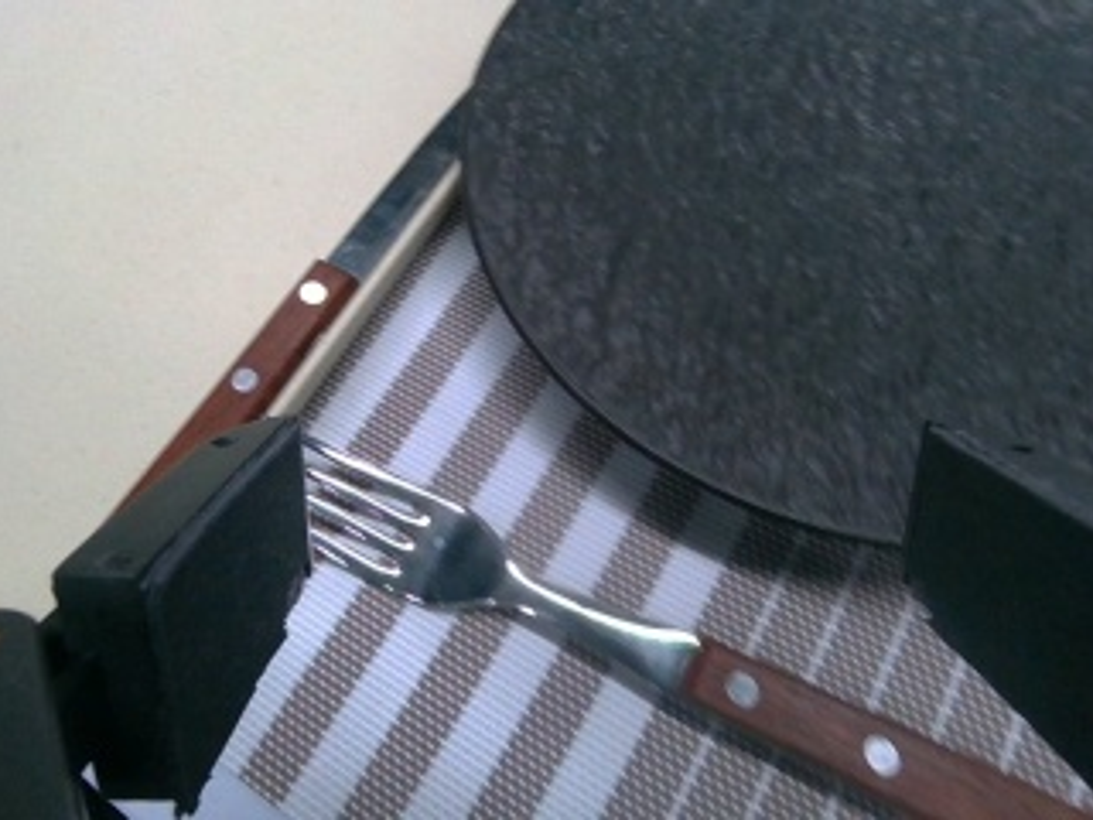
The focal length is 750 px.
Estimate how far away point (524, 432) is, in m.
0.179
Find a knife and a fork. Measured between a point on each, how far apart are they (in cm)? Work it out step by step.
Knife: at (309, 333), depth ~ 18.0 cm
Fork: at (394, 534), depth ~ 17.0 cm
Difference in the image plane ~ 5.2 cm
Depth difference = 18.0 - 17.0 = 1.0 cm
Total distance = sqrt(difference in the image plane**2 + depth difference**2) = sqrt(5.2**2 + 1.0**2) = 5.3 cm
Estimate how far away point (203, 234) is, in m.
0.211
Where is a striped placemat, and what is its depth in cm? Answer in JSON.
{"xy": [421, 715], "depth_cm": 15.6}
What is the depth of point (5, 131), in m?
0.233
